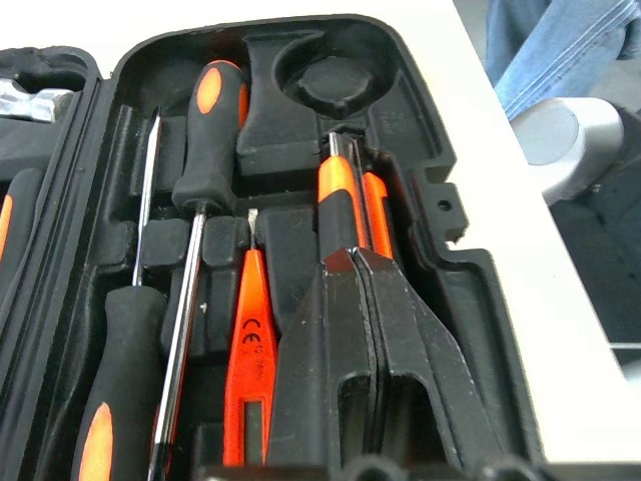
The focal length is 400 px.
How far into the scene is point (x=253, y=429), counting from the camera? 10.9 cm
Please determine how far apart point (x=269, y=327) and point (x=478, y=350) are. 6.3 cm
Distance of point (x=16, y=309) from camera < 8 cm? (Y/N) N
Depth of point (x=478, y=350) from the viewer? 11.4 cm
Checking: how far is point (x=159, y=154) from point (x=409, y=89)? 11.4 cm
